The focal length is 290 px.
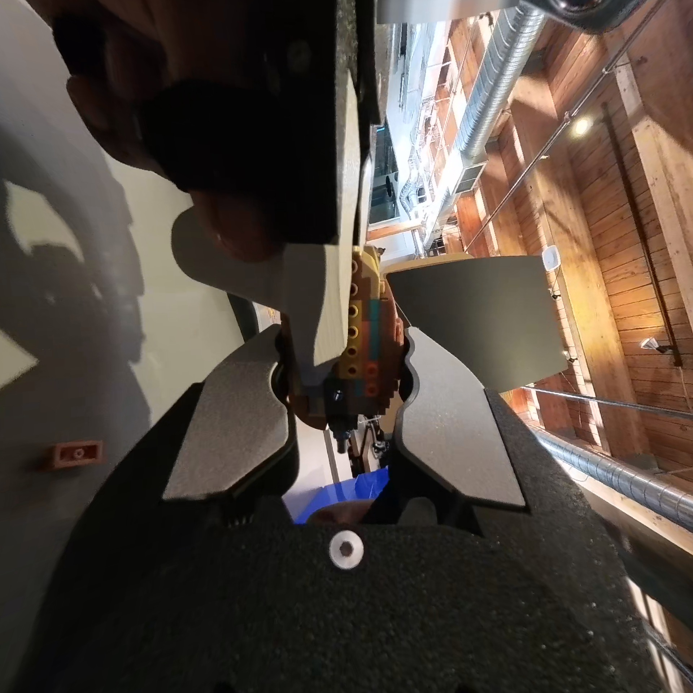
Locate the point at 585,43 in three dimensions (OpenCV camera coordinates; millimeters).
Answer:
(2239, -2830, 2718)

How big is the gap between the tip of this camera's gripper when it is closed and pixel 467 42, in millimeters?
5907

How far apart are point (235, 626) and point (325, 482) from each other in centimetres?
41.4

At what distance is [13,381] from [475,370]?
2.052ft

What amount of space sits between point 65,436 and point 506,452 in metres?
0.146

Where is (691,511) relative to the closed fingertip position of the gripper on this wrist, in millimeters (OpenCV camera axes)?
(2213, 1065, 1721)

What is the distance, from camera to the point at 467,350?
60.0cm

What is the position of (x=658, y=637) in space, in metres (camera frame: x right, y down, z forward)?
(3.126, 2.913, 2.909)

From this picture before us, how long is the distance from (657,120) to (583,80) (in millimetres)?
1364

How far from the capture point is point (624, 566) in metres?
2.382

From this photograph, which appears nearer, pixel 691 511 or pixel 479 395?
pixel 479 395

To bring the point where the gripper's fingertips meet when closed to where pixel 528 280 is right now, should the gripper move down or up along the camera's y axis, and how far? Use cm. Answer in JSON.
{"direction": "up", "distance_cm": 14.6}

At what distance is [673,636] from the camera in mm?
2801

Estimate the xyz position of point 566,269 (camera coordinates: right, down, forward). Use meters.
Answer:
(2.404, -0.842, 3.177)

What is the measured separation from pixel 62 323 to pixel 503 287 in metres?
0.712

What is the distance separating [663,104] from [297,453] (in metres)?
3.334

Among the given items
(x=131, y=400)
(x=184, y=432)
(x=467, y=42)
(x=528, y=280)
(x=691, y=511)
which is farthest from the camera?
(x=467, y=42)

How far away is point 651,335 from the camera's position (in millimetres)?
2722

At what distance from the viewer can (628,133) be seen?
8.234 feet

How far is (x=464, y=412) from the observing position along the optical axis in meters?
0.083

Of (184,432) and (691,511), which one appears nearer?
(184,432)

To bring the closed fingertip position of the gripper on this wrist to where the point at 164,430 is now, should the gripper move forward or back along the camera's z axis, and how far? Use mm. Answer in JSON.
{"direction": "back", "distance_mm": 70}

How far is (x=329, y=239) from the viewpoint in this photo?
0.076 metres

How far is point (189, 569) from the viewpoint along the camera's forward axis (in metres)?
0.047

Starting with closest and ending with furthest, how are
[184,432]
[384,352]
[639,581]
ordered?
[184,432] → [384,352] → [639,581]

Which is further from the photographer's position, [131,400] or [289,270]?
[131,400]

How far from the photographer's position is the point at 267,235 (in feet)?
0.266
